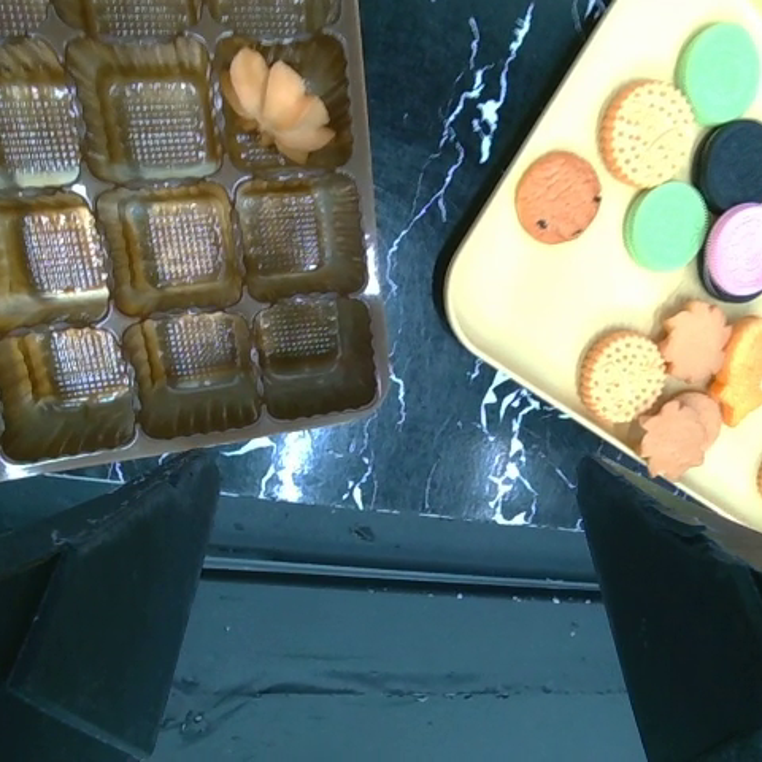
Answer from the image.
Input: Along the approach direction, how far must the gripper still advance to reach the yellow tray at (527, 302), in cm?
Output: The yellow tray at (527, 302) is 14.5 cm ahead.
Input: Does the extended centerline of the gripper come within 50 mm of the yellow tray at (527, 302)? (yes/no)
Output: No.
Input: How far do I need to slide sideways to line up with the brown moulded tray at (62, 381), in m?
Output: I'd say 0.136 m to the left.
